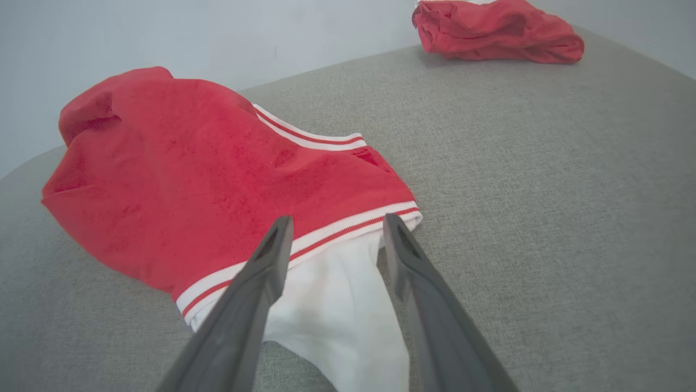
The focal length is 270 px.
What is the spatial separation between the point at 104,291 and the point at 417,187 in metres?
0.26

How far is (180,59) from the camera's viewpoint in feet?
1.75

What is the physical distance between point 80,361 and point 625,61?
1.817 ft

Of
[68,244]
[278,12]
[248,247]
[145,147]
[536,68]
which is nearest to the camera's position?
[248,247]

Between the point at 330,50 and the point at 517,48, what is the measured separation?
37.9 centimetres

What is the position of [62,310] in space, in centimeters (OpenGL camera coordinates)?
(-23.0, -7.7, -19.8)

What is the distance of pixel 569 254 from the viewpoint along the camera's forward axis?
0.15 metres

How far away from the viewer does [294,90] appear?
1.157ft

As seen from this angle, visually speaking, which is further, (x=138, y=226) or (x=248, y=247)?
(x=138, y=226)

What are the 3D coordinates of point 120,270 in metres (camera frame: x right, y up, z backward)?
(-0.172, -0.042, -0.192)

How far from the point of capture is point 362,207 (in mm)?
176

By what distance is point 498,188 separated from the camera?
182 mm

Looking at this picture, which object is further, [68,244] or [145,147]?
[68,244]

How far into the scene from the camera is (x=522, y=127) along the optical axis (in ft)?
0.70

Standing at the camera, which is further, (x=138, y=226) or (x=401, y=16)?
(x=401, y=16)

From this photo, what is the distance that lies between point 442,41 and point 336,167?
212 mm

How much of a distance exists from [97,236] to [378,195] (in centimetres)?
21.8

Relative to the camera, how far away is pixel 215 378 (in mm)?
56

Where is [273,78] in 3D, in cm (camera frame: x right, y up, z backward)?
(-16.4, 29.5, -56.9)

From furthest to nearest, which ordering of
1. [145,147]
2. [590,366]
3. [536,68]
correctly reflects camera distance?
[536,68] > [145,147] > [590,366]

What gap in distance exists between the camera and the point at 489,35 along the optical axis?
271 millimetres

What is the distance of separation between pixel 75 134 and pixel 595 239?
0.41 m

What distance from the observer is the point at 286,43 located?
1.719ft
